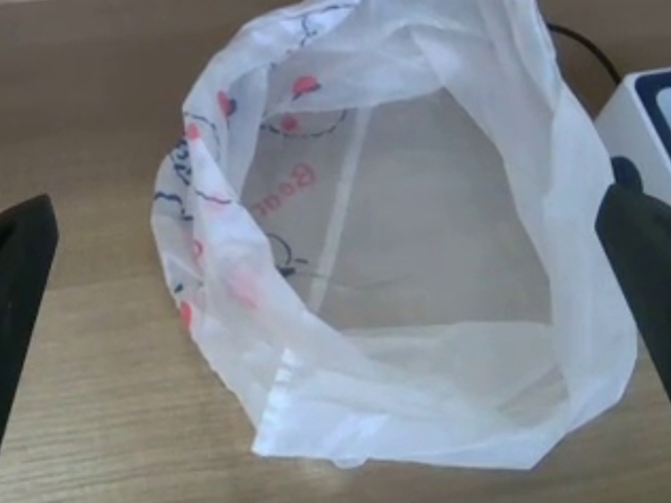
How far is the spot at pixel (538, 249) from the spot at pixel (470, 344)?
A) 11.7 centimeters B) 17.2 centimeters C) 8.0 centimeters D) 25.1 centimeters
C
Depth reading at the spot at pixel (156, 107)?
A) 48.2 centimeters B) 301.1 centimeters C) 163.4 centimeters D) 88.7 centimeters
A
Estimate the camera's range to the spot at pixel (555, 487).
A) 24.5 centimeters B) 38.7 centimeters
B
Quick check: how far is the spot at pixel (423, 478) from the spot at pixel (260, 168)?
A) 21.6 centimeters B) 6.8 centimeters C) 14.7 centimeters D) 10.0 centimeters
A
How far does the spot at pixel (470, 344) lie from the point of view of this shot?
A) 87.2 centimeters B) 40.2 centimeters
B
Tell me the distance between the camera and the spot at pixel (538, 249).
A) 43.8 centimeters B) 28.0 centimeters C) 68.6 centimeters
A
Which is farther out, the spot at pixel (260, 168) or the spot at pixel (423, 478)?
A) the spot at pixel (260, 168) B) the spot at pixel (423, 478)
A
